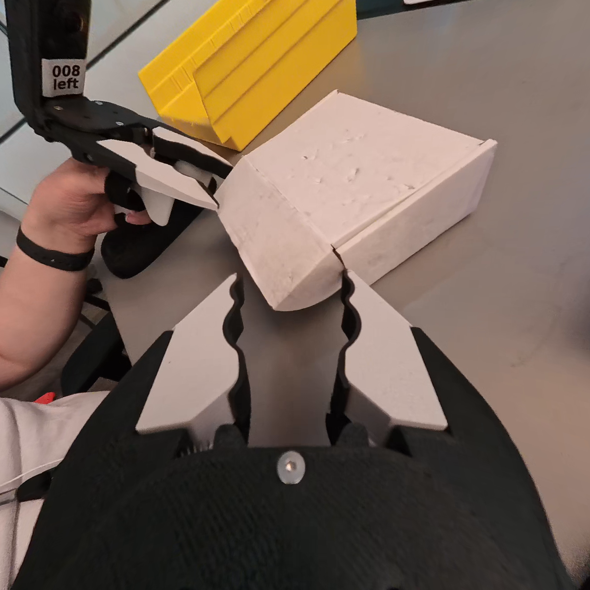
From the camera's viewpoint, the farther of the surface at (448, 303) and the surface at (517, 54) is the surface at (517, 54).
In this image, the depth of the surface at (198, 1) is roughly 211.9 cm.
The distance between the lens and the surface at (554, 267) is 14.4 cm.
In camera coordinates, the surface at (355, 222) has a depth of 13.8 cm.
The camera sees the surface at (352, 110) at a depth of 19.3 cm.
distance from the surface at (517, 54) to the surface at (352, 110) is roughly 18.8 cm
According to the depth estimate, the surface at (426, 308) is 16.1 cm from the camera.
